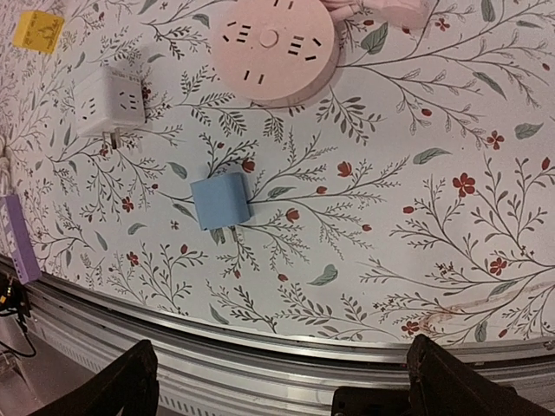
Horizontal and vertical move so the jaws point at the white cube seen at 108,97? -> left: 154 millimetres; up: 82 millimetres
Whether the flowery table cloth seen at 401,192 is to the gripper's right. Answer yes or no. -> yes
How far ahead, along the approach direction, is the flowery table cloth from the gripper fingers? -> 138 millimetres
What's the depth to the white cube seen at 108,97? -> 226 millimetres
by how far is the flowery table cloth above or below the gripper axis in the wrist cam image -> up: 6 millimetres
